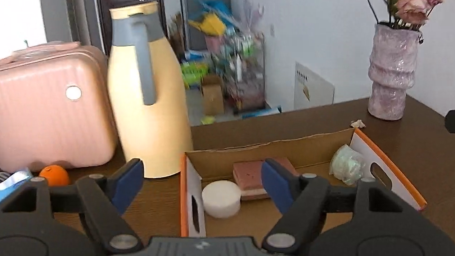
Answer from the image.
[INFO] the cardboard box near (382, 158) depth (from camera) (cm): 36.4
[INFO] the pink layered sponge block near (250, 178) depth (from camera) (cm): 41.8
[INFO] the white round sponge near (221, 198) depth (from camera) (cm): 37.8
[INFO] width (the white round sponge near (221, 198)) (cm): 5.7
